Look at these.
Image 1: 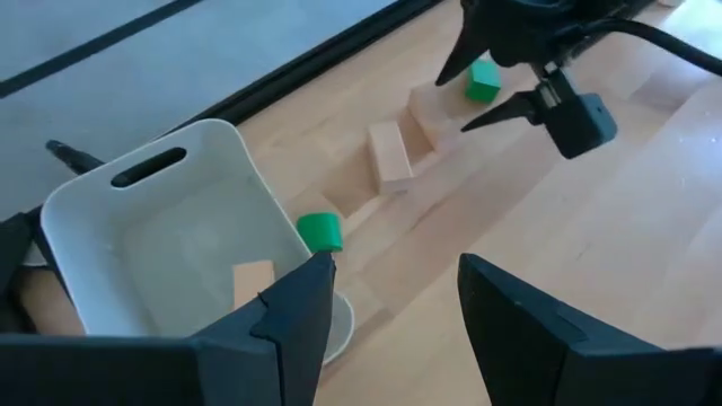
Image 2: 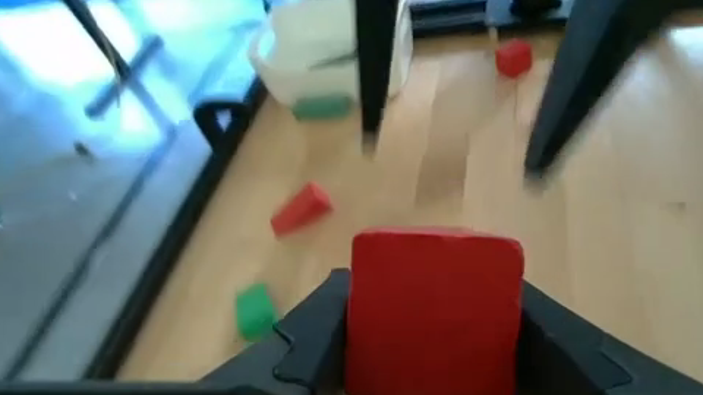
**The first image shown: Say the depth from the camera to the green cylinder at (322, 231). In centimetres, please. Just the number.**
31.6

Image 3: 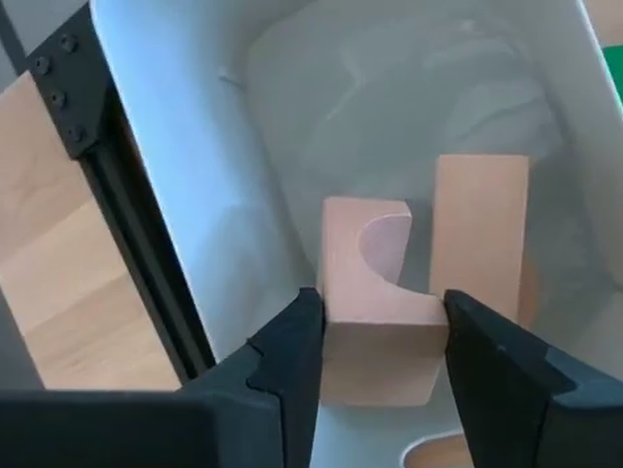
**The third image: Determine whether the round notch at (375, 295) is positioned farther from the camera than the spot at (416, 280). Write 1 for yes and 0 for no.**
0

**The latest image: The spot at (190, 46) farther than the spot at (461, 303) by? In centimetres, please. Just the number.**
8.7

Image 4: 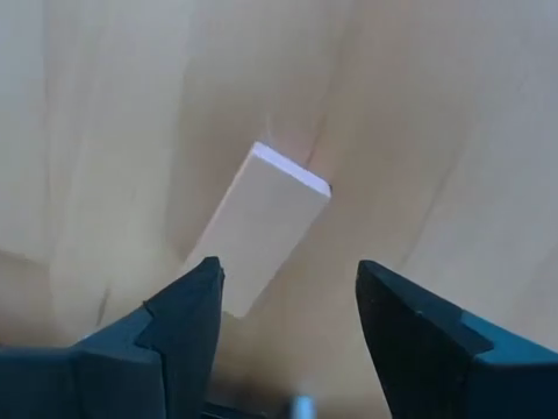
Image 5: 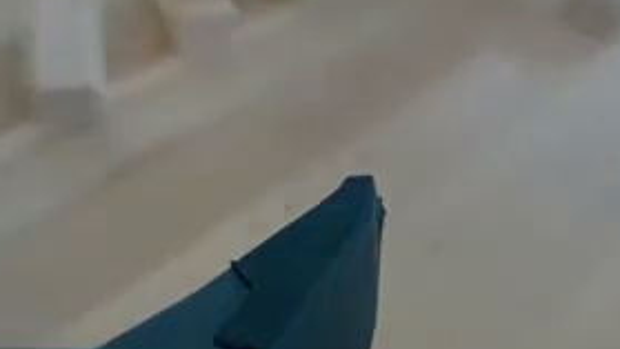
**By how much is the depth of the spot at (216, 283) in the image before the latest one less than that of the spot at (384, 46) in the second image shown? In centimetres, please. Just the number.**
4.6

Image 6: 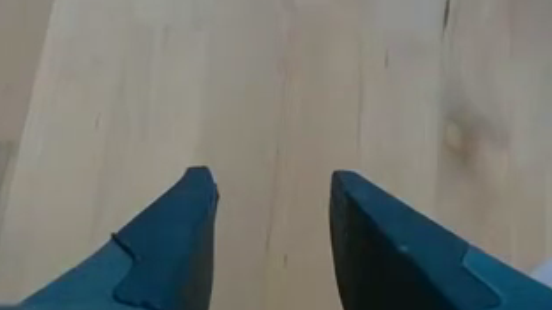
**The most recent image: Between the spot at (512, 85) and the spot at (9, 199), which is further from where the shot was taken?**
spot at (512, 85)

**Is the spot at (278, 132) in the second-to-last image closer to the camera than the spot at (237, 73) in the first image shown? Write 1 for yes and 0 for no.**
1

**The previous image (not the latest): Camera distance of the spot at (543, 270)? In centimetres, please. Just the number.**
38.7

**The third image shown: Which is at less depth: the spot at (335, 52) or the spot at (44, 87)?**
spot at (335, 52)

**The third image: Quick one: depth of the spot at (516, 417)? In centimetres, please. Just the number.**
6.5

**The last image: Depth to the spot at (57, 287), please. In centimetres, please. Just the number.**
6.2

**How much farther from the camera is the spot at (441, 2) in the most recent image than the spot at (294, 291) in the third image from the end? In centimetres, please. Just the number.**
21.3

